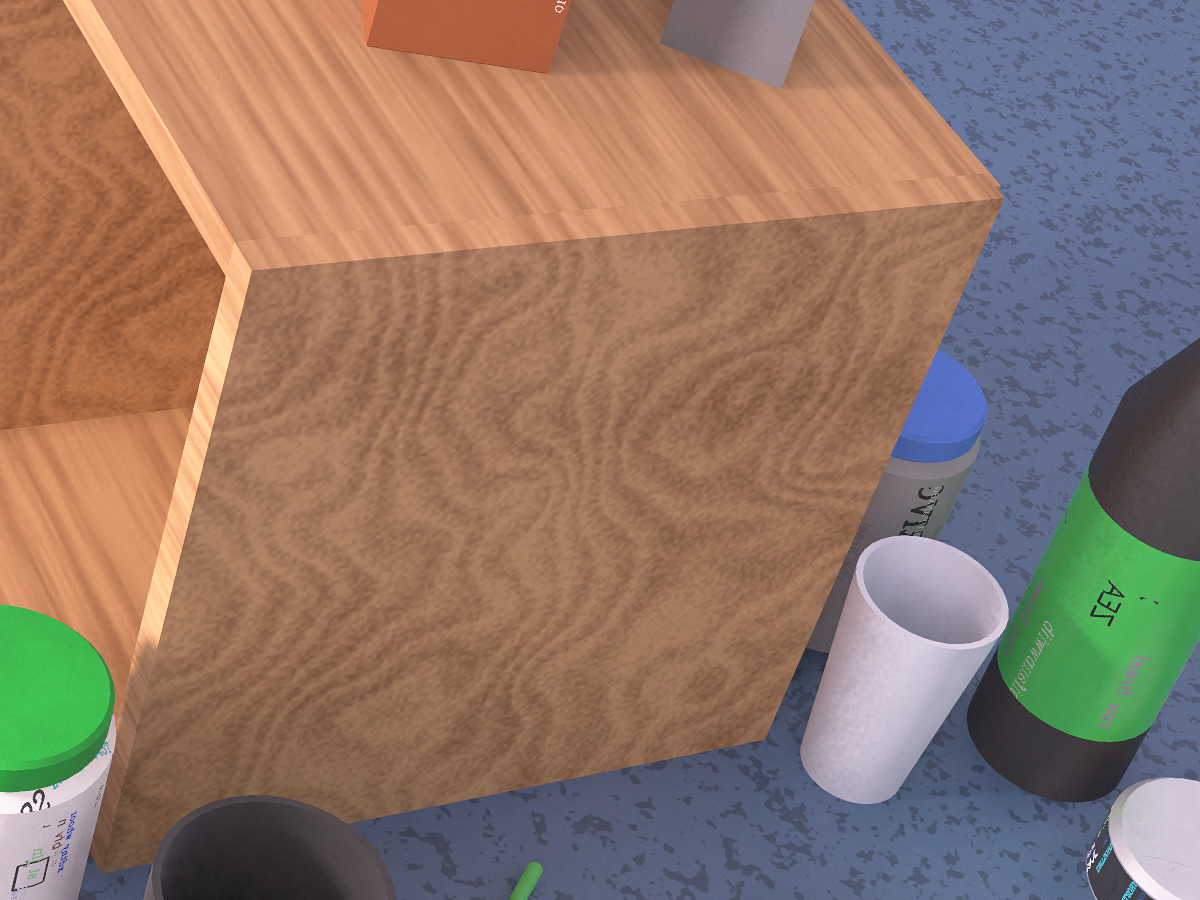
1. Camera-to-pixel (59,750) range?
1.01 metres
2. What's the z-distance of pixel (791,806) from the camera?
1.29 metres
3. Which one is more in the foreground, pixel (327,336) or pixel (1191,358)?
pixel (327,336)
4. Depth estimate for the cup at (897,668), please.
1.24 metres
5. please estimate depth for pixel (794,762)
1.31 metres
